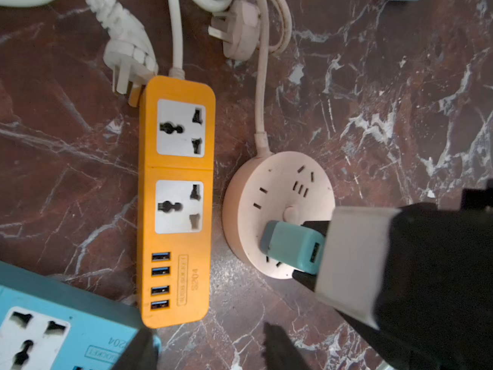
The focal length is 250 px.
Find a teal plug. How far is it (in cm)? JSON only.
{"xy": [293, 244], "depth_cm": 16.9}
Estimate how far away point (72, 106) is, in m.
0.174
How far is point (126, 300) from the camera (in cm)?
19.4
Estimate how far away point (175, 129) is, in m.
0.176
